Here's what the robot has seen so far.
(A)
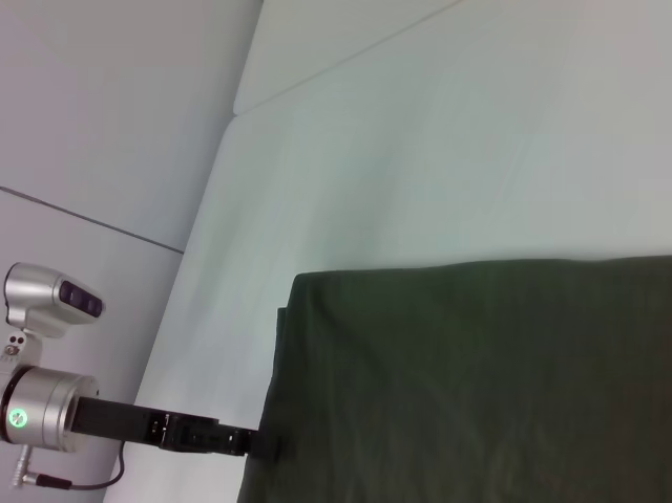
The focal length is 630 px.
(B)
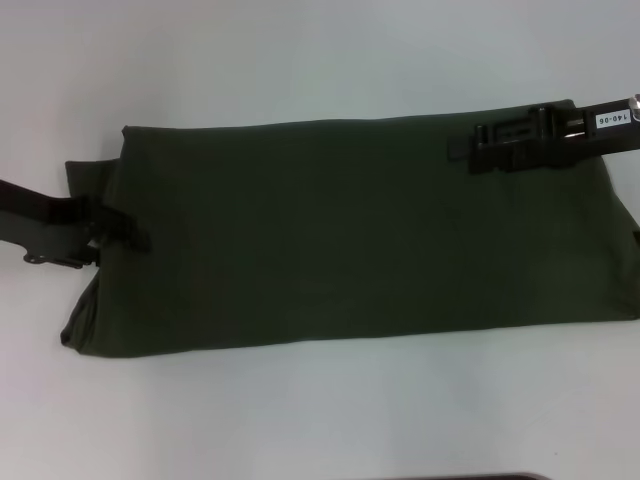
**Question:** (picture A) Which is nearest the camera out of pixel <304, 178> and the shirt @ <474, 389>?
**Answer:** The shirt @ <474, 389>.

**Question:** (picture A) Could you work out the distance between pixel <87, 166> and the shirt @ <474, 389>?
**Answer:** Approx. 66.6 cm.

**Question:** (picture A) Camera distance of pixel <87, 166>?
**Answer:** Approx. 84.2 cm.

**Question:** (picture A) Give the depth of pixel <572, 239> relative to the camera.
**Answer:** Approx. 33.8 cm.

